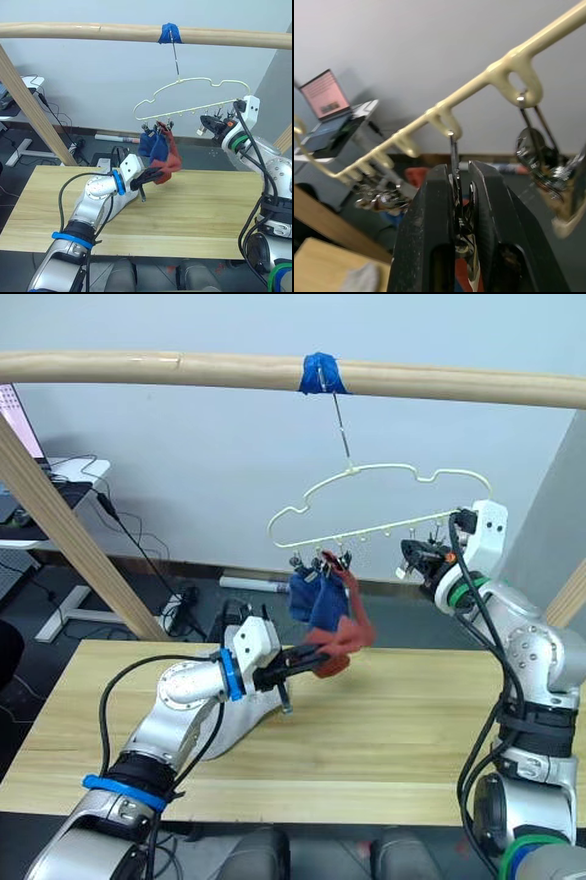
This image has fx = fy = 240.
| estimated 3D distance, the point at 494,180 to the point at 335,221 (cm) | 62.6 |
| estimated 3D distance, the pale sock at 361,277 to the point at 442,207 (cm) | 46.1 |
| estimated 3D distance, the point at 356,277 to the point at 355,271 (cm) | 1.4 |
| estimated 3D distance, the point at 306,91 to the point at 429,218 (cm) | 157.2 |
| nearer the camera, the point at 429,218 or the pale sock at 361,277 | point at 429,218 |
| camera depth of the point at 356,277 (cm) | 44.7 |
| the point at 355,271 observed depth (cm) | 45.7 |
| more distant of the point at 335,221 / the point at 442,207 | point at 335,221 |
